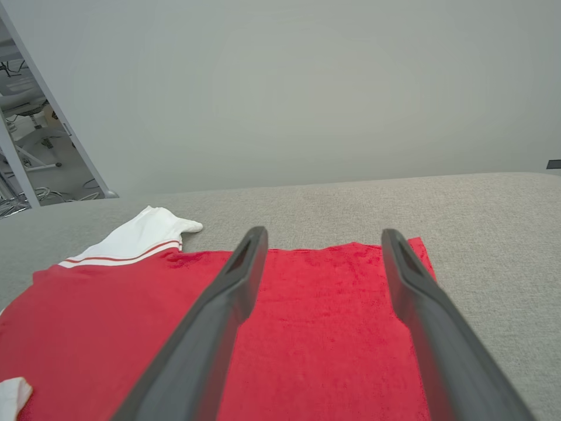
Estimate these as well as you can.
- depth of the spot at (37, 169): 2215 millimetres
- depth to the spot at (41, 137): 2247 millimetres
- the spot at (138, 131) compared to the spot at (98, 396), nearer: the spot at (98, 396)
